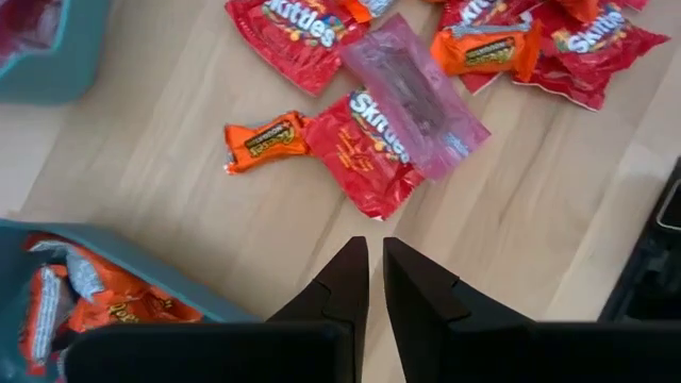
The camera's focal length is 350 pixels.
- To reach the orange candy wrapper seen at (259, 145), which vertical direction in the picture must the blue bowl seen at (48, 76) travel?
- down
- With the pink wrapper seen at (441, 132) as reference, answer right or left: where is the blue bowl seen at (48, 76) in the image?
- left
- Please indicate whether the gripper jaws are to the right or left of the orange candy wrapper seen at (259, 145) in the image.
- right
